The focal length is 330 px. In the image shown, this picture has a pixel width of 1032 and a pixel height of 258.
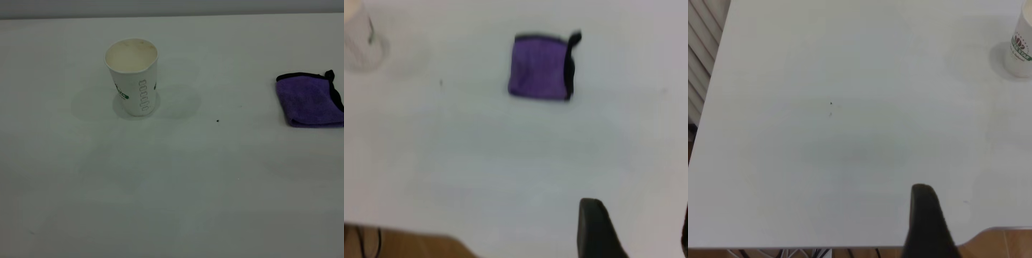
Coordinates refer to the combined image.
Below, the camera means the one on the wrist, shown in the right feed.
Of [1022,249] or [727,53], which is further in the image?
[1022,249]

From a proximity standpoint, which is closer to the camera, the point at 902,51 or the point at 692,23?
the point at 902,51

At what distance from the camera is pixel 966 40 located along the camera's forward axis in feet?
2.039

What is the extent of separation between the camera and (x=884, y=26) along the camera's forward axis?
2.111ft

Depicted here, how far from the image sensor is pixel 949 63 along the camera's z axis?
59.7 centimetres

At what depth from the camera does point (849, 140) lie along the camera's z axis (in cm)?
53.2

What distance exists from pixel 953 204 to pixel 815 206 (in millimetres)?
201

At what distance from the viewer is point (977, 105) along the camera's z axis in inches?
21.88

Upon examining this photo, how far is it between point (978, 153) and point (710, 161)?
0.420 m

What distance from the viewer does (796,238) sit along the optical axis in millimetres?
464

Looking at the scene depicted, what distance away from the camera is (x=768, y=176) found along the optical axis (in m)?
0.508

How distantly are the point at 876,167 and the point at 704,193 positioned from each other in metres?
0.262

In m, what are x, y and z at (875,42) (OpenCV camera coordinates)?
(0.023, -0.171, 0.625)

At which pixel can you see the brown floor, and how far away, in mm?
(1004,244), 1243 mm

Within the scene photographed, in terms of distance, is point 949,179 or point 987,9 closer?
point 949,179

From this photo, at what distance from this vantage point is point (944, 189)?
491 millimetres

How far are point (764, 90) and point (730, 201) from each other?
20.0 cm

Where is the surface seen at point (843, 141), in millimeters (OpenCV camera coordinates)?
(-32, 14, 531)
